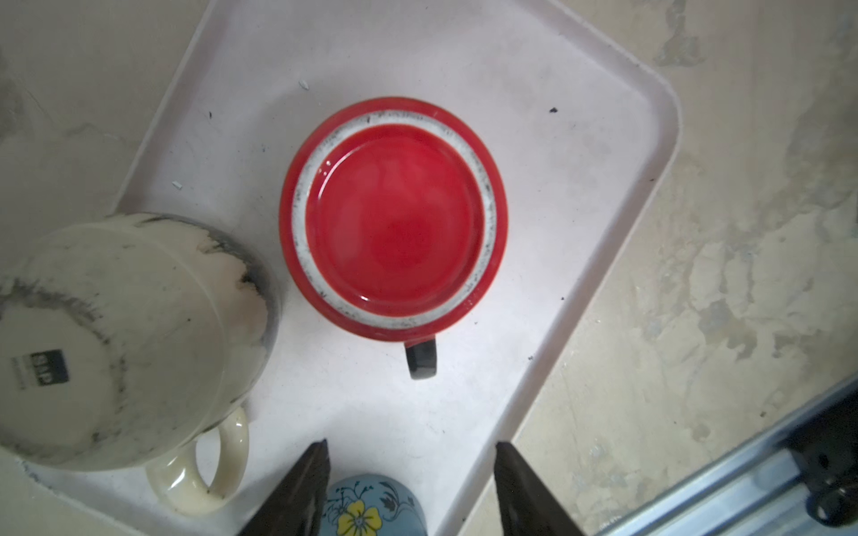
In a left-right mirrored copy of this photo, which side shows the cream mug seen at (141, 306), right or left?
A: right B: left
A: right

Explaining to a person looking back at the camera: is the cream mug seen at (141, 306) on their right or left relative to the red mug seen at (394, 199)?
A: right B: left
A: right

After rotating the image 180 degrees, would the red mug seen at (394, 199) be shown higher than the cream mug seen at (141, 306)?
A: yes B: no
B: no

